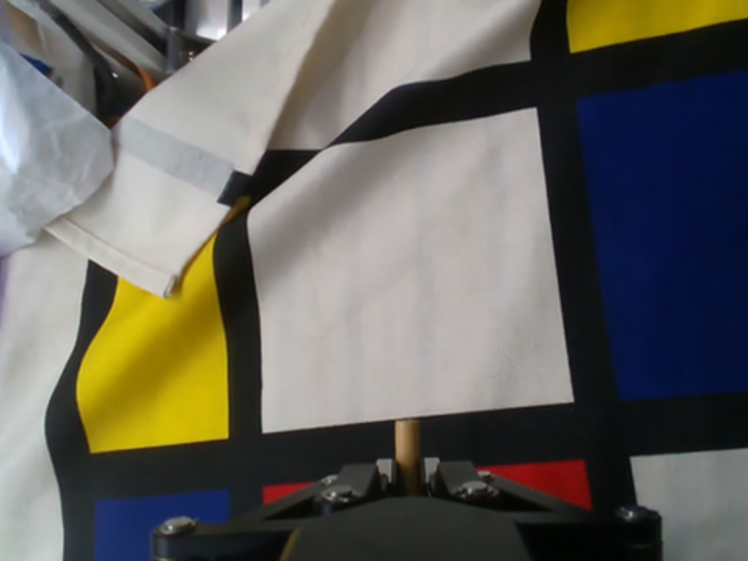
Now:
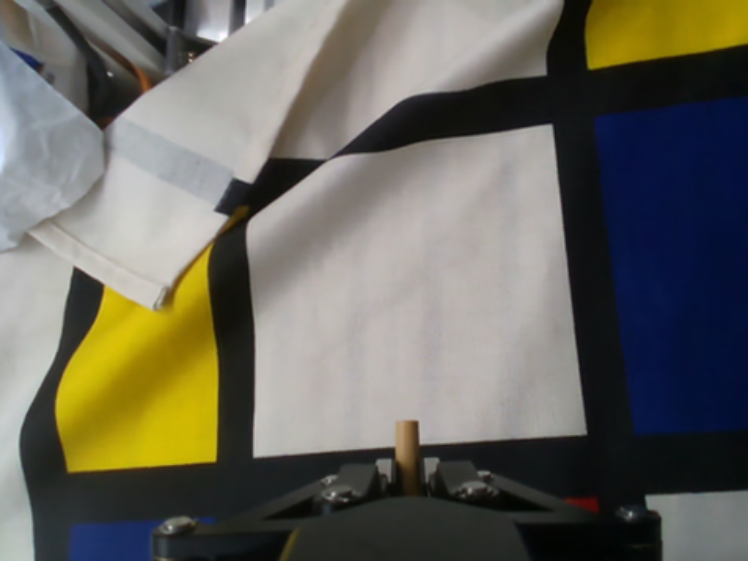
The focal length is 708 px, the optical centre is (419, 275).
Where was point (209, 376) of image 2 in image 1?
[219, 358]
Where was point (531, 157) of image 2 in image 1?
[517, 140]
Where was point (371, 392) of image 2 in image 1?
[371, 368]
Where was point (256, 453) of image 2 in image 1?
[265, 429]
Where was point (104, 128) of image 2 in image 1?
[112, 126]
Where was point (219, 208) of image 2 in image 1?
[221, 199]
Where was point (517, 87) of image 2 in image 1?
[502, 72]
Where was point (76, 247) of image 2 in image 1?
[90, 241]
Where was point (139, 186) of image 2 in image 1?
[146, 181]
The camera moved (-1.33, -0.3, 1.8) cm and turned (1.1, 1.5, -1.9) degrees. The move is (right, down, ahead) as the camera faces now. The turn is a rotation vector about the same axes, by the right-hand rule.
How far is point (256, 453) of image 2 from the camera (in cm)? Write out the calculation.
Match in image 1: (265, 429)
Lens distortion: small
Corrected for the turn = (265, 429) rotated by (-1.1, -1.5, 1.9) degrees = (239, 439)
Parallax in x = 239 - 256 = -17 px
Pixels from centre = 239 - 419 = -180 px
Depth = (focal length * move right - pixels from centre * move ahead) / parallax = (708 * (-1.33) - (-180) * 1.8) / (-17) = (-941.64 - (-324)) / (-17) = -617.64 / (-17) = 36.3 cm
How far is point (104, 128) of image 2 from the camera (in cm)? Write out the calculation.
Match in image 1: (112, 126)
Lens distortion: small
Corrected for the turn = (112, 126) rotated by (-1.1, -1.5, 1.9) degrees = (96, 128)
Parallax in x = 96 - 104 = -8 px, too small to triangulate
Depth by eye: about 39.0 cm
